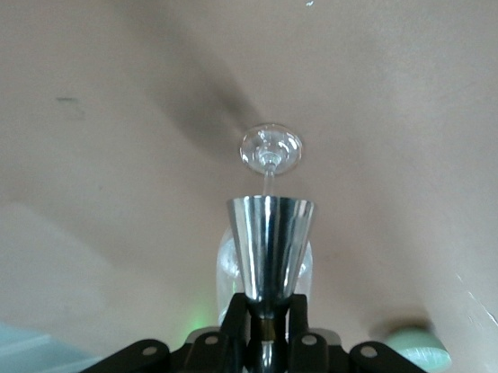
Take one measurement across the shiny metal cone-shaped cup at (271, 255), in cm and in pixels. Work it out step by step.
Actual span ~ 4.9 cm
Edge pixels: (271, 196), (271, 318)
Apparent span = 318 - 196 = 122 px
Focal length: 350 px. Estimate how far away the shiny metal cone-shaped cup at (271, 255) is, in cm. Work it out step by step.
Depth = focal length * actual span / apparent span = 350 * 4.9 / 122 = 14.1 cm
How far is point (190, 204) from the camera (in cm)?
44.3
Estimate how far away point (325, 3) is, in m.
0.28
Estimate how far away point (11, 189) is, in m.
0.42
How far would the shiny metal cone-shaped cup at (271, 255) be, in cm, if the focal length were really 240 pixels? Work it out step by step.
Depth = focal length * actual span / apparent span = 240 * 4.9 / 122 = 9.6 cm
